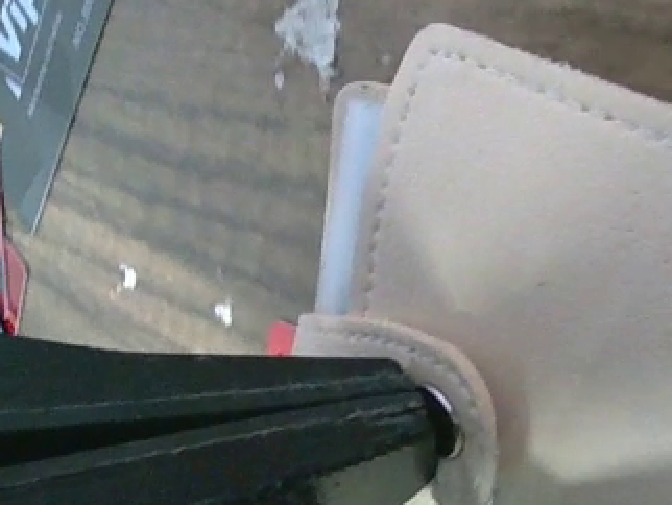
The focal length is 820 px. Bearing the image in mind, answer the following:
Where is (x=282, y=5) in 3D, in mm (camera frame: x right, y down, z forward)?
(-8, -40, 135)

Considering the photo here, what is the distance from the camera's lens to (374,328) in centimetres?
10.4

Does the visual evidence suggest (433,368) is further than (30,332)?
No

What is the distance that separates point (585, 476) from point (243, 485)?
37 mm

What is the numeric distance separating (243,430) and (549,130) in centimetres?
4.6

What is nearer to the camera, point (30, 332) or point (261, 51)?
point (261, 51)

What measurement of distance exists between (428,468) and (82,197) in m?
0.12

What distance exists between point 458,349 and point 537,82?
1.28 inches

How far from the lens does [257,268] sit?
0.15 m

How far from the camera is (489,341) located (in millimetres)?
94

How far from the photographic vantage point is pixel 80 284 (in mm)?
200

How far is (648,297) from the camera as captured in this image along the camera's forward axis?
0.265 ft

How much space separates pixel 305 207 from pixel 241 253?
2.1 cm

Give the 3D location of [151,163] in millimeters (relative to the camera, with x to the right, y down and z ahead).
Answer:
(-37, -18, 169)

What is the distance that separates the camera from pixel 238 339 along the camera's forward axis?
0.16m

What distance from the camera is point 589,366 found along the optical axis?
0.281 feet

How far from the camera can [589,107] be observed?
0.277 ft

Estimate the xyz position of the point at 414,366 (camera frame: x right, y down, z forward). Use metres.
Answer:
(0.010, 0.014, 0.099)

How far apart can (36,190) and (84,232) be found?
2.1 centimetres

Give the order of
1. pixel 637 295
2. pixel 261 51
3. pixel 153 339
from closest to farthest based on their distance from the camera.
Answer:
1. pixel 637 295
2. pixel 261 51
3. pixel 153 339

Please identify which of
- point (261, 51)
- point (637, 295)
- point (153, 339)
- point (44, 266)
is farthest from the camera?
point (44, 266)

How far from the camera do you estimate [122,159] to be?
177mm
